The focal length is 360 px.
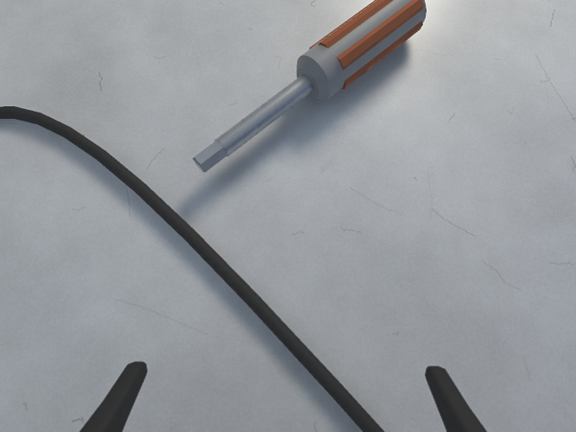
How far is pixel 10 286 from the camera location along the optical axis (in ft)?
0.384

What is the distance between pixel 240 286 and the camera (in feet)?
0.372

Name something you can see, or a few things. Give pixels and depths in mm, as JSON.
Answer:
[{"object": "screwdriver", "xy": [328, 67], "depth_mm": 124}]

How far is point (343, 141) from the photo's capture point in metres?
0.135

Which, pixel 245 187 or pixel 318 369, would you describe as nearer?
pixel 318 369

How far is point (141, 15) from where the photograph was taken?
153 mm

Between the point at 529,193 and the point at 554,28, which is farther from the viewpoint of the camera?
the point at 554,28

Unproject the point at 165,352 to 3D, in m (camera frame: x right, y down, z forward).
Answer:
(-0.038, 0.043, 0.111)

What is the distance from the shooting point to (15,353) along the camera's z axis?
11.1cm

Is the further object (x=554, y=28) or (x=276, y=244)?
(x=554, y=28)

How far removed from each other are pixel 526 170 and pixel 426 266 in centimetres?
5.5

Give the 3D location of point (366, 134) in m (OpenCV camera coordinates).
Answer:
(0.030, -0.031, 0.136)

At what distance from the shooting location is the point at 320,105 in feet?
0.460

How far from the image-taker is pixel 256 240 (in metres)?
0.123

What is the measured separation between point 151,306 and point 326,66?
100 mm

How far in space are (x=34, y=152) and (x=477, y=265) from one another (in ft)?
0.537

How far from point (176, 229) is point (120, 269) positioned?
23 mm

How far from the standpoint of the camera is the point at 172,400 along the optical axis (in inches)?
4.22
